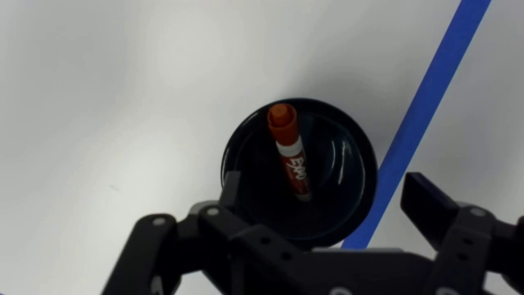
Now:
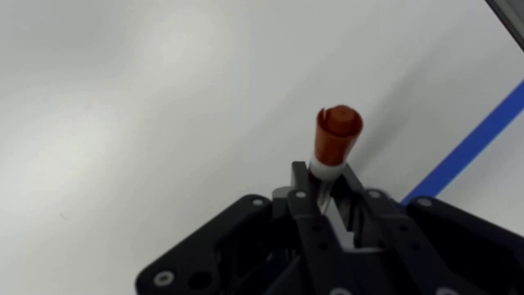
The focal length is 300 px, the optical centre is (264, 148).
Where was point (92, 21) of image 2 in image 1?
out of view
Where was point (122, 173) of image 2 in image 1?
[146, 127]
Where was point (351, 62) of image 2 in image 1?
out of view
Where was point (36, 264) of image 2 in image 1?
[111, 239]
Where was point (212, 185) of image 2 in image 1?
[233, 104]
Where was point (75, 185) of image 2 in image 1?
[112, 154]
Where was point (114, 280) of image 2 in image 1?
hidden
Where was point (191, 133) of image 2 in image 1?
[191, 60]
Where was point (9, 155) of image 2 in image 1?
[48, 149]
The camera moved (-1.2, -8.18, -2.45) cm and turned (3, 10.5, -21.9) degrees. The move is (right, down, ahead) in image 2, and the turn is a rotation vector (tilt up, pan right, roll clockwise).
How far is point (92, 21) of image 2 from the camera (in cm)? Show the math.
In image 1: out of view, so can't triangulate
Depth ≈ 27.1 cm
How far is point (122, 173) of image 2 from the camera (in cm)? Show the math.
In image 1: (146, 127)
Lens distortion: small
Corrected for the turn = (146, 127) rotated by (-3, -10.5, 21.9) degrees = (95, 84)
Parallax in y = 84 - 173 = -89 px
Pixels from centre = 84 - 148 = -64 px
Depth = (focal length · move down - pixels from centre · move ahead) / parallax = (300 · (-8.18) - (-64) · (-2.45)) / (-89) = (-2454 - 156.8) / (-89) = -2610.8 / (-89) = 29.3 cm
